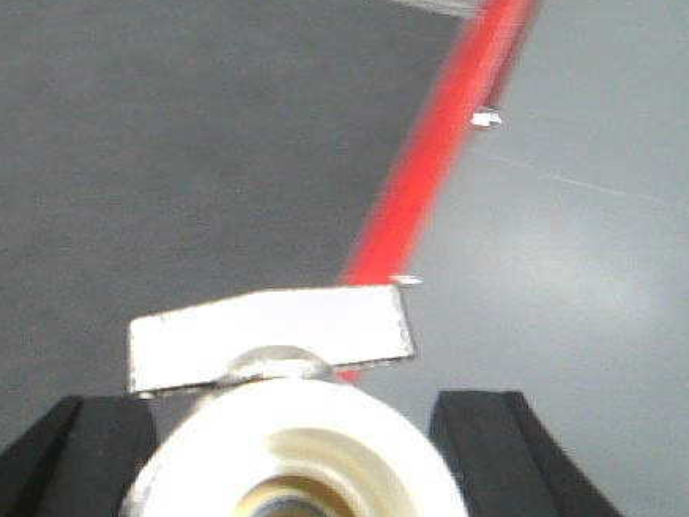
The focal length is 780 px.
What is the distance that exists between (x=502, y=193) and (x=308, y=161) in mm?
989

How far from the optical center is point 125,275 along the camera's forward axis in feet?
1.764

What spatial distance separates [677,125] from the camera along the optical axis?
170.2 centimetres

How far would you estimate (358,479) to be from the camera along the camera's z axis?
103 millimetres

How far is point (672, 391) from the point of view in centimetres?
139.4

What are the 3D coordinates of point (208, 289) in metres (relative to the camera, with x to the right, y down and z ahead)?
(-0.091, 0.021, 0.518)

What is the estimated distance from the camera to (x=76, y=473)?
0.099 metres

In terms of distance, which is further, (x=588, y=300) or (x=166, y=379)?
(x=588, y=300)

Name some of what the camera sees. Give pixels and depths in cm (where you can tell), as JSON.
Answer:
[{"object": "flat silver handle", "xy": [270, 339], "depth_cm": 15.2}, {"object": "bench", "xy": [472, 115]}]

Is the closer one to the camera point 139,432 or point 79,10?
point 139,432

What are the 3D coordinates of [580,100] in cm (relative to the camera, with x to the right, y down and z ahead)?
(50.4, -34.1, 170.8)

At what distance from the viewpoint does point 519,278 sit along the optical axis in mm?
1449

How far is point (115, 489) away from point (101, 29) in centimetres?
63.5

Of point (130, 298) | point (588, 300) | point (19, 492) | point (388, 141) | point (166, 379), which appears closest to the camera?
point (19, 492)

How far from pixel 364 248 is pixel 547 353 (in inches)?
36.20

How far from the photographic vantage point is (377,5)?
0.674 meters

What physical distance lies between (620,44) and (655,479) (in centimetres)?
97.3

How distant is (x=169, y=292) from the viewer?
518 millimetres
